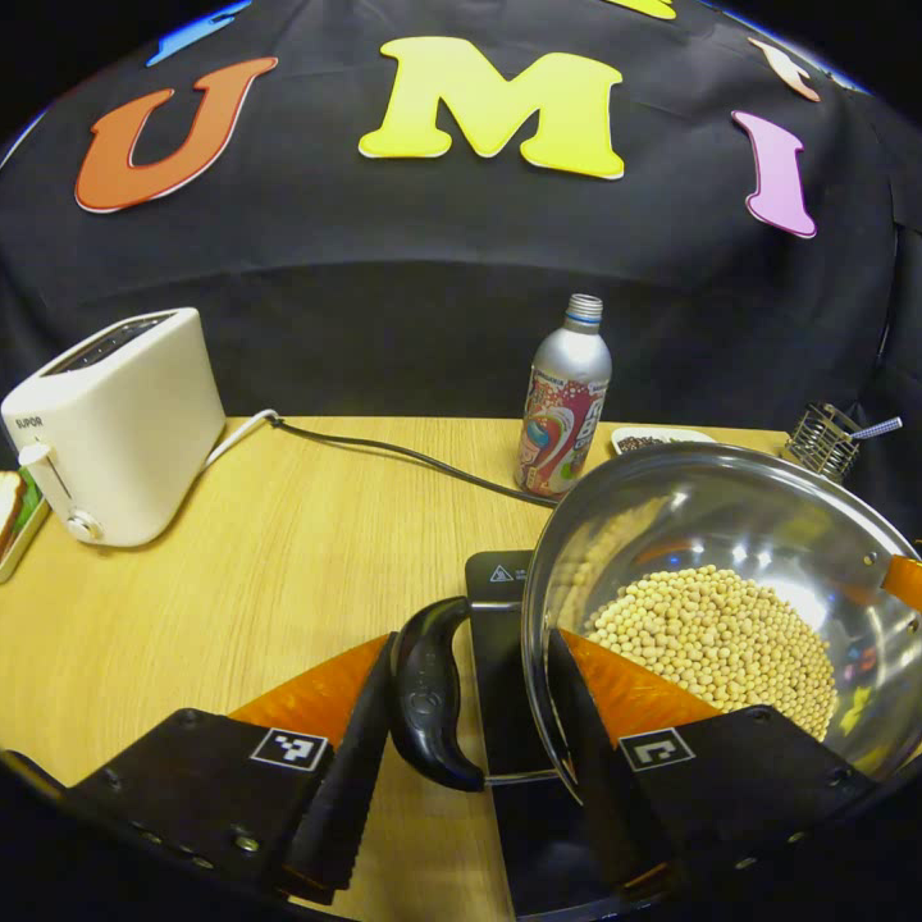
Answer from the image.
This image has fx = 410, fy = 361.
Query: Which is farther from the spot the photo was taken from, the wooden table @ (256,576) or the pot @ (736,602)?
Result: the wooden table
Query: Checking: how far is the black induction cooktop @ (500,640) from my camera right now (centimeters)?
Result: 17.4 cm
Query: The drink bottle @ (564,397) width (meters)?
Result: 0.057 m
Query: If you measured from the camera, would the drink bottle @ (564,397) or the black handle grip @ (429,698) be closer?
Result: the black handle grip
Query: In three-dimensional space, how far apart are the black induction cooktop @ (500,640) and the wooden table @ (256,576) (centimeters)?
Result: 18.0 cm
